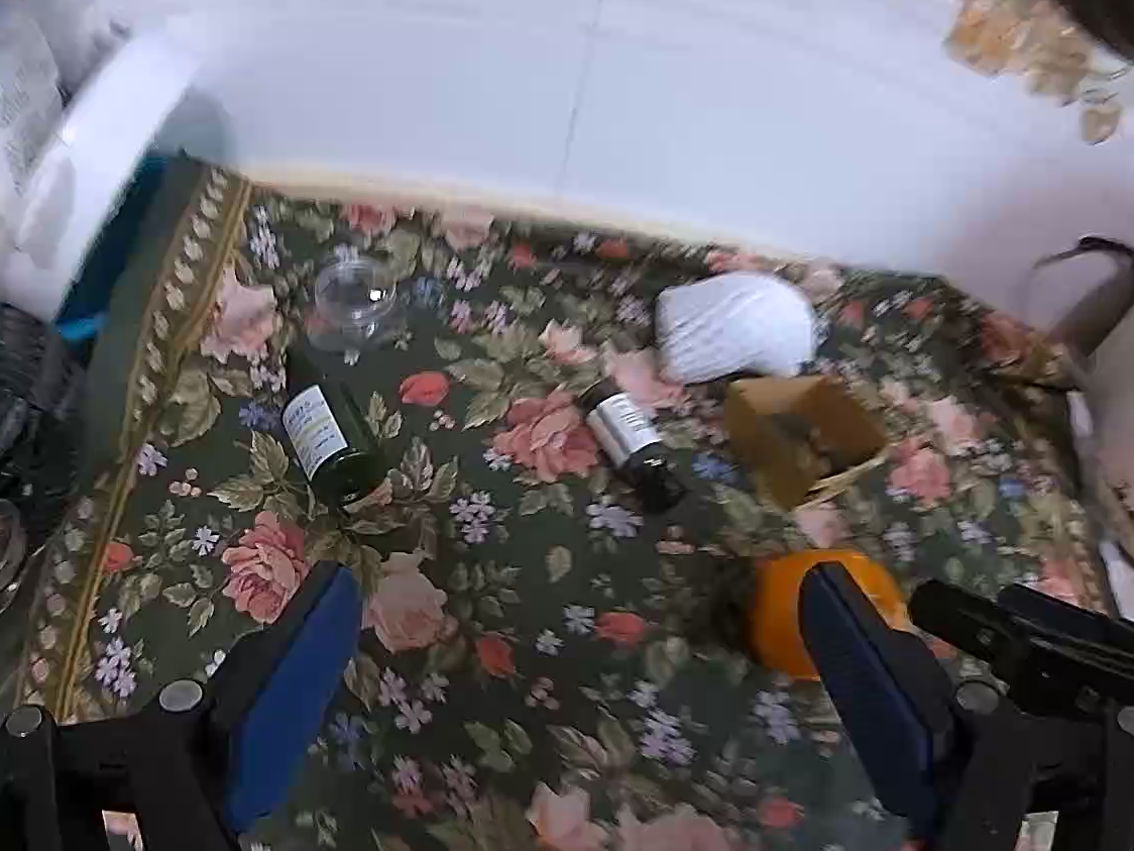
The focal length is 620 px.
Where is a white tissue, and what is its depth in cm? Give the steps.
Position in the image: (726, 324)
Opposite edges: (730, 272), (738, 370)
Size in pixels = √((738 - 730)² + (370 - 272)²) = 98 px
Real size ≈ 5.9 cm
Depth = focal length · real size / size in pixels = 620 · 5.9 / 98 = 37.3 cm
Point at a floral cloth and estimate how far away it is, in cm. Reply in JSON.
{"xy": [558, 830], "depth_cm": 22.1}
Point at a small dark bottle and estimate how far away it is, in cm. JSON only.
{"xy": [334, 442], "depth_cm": 27.0}
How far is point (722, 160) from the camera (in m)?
0.387
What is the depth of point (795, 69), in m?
0.331
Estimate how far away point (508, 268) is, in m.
0.427
